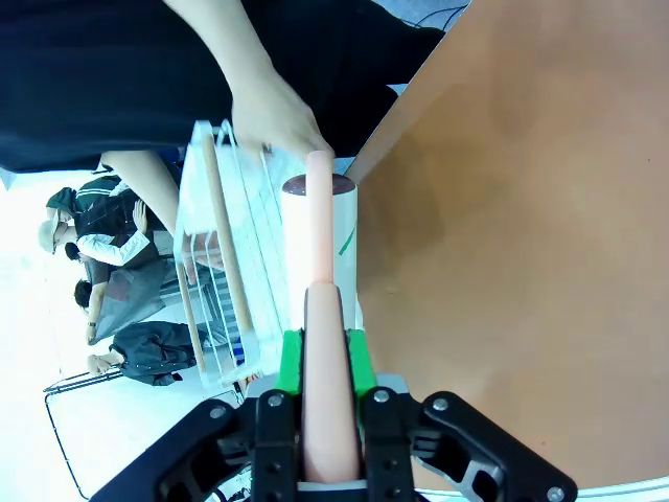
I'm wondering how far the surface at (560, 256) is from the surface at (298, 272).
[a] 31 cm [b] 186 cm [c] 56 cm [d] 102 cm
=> a
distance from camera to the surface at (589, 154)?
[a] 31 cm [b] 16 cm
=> a
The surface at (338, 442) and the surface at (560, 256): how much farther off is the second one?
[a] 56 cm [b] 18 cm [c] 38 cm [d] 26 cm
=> d
